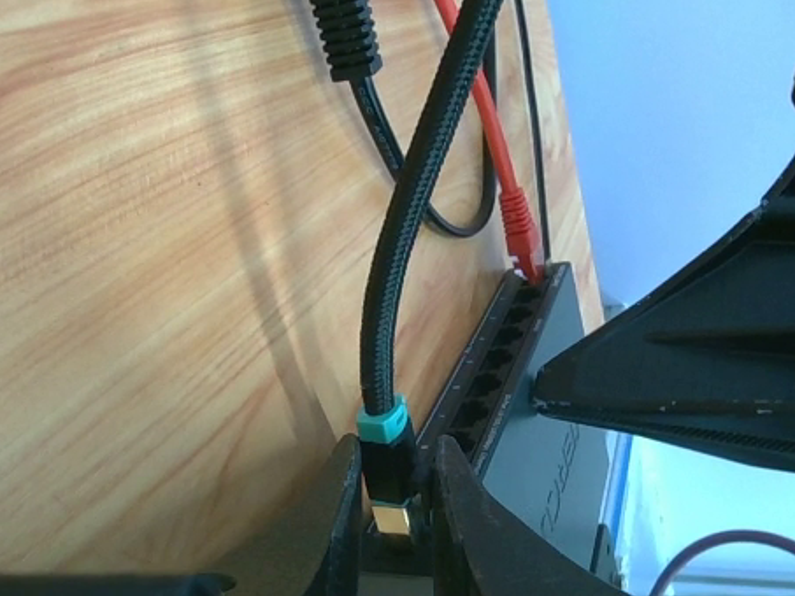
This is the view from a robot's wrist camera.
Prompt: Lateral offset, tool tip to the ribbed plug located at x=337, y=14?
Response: 1.3 centimeters left

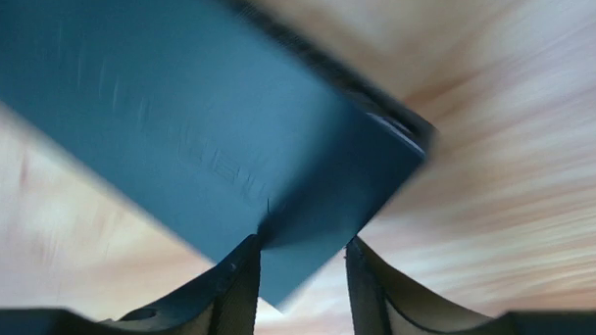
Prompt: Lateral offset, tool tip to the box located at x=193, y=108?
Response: 3.4 centimeters left

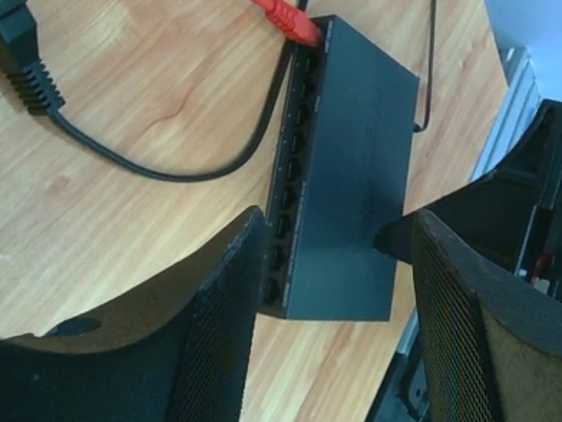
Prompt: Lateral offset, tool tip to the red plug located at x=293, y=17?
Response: 2.4 centimeters left

